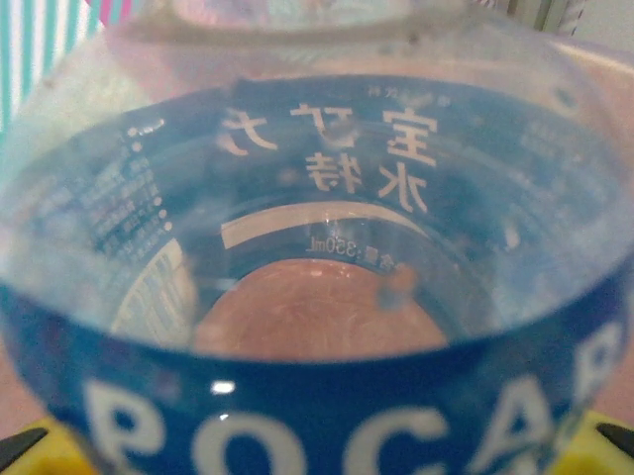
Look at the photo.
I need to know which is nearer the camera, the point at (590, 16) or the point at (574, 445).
point at (574, 445)
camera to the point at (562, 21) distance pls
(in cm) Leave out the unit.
26.2
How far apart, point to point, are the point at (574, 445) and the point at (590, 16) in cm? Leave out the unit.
29.1
